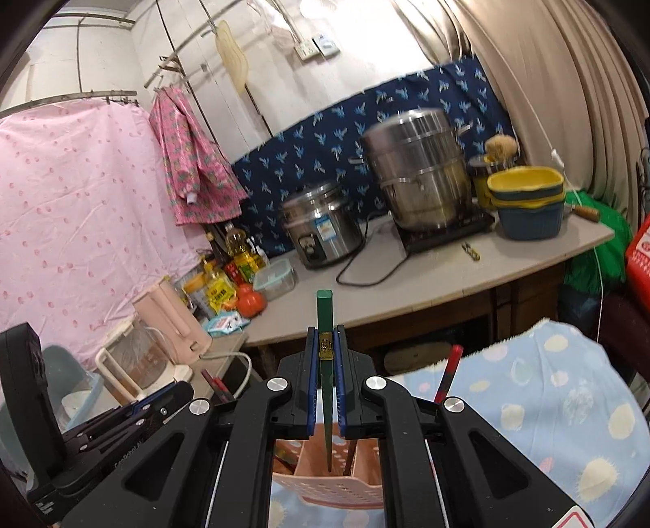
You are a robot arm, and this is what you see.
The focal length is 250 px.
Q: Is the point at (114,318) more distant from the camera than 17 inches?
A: Yep
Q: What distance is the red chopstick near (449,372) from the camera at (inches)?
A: 6.4 inches
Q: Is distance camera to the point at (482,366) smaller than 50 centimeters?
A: Yep
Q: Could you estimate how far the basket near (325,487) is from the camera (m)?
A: 0.179 meters
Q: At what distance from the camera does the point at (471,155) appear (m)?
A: 0.756 meters
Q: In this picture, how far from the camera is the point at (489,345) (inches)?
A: 27.9 inches
